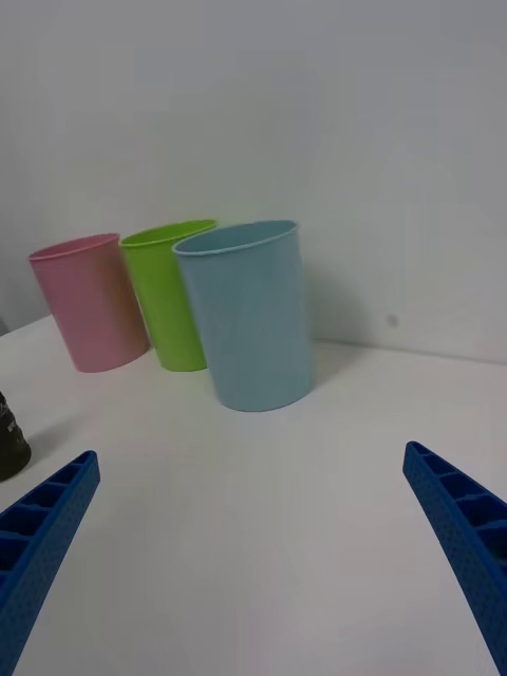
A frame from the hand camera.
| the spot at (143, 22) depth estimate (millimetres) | 591 |
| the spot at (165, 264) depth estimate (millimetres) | 586 |
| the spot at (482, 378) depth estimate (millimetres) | 499 |
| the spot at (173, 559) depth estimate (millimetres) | 374 |
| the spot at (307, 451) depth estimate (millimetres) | 454 |
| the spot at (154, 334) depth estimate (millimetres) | 660 |
